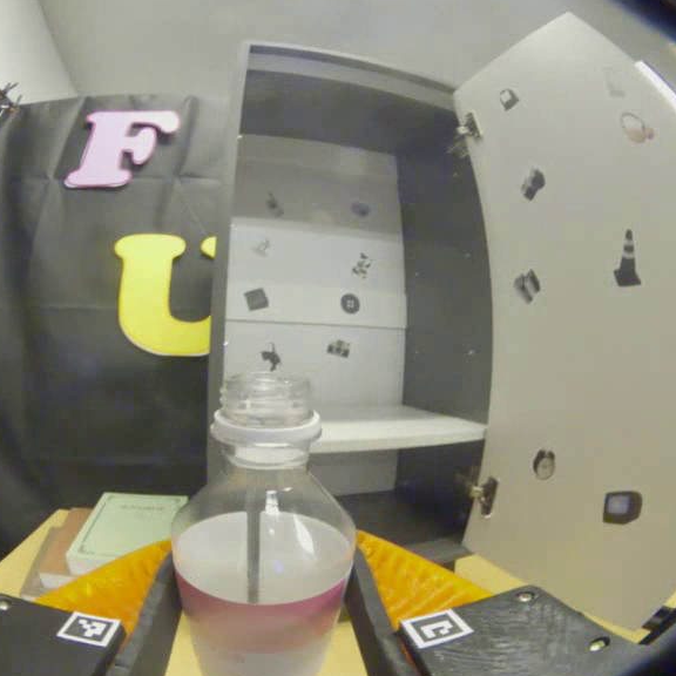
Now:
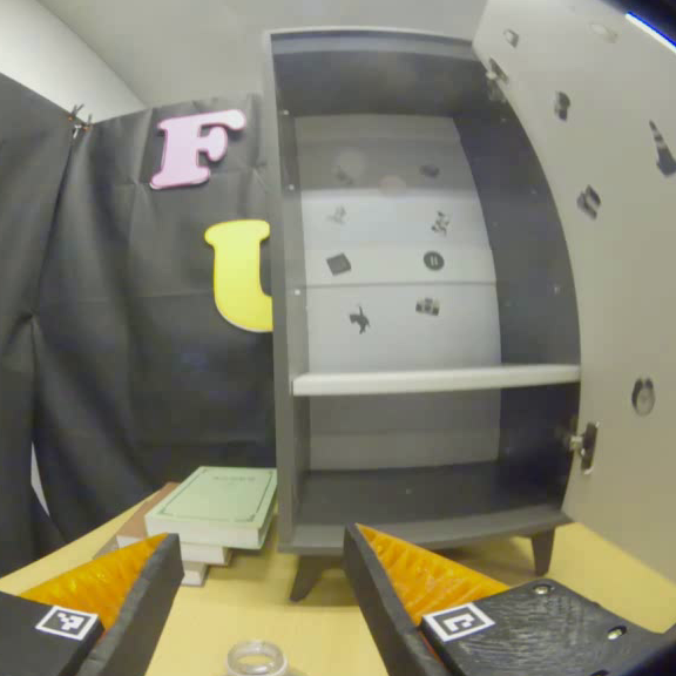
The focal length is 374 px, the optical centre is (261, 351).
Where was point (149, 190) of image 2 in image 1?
[63, 188]
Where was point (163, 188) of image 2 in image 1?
[78, 187]
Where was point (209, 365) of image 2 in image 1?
[108, 386]
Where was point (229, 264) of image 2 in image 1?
[137, 281]
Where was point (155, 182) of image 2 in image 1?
[71, 180]
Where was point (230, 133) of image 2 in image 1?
[160, 136]
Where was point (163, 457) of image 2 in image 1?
[59, 477]
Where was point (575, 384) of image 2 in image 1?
[480, 442]
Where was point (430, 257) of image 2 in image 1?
[347, 299]
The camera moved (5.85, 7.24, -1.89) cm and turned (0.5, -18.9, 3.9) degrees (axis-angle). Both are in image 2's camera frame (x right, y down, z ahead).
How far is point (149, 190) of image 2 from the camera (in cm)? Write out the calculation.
Match in image 1: (63, 188)
Lens distortion: too large to triangulate
Depth ≈ 96.7 cm
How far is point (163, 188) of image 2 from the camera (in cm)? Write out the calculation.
Match in image 1: (78, 187)
Lens distortion: too large to triangulate
Depth ≈ 96.2 cm
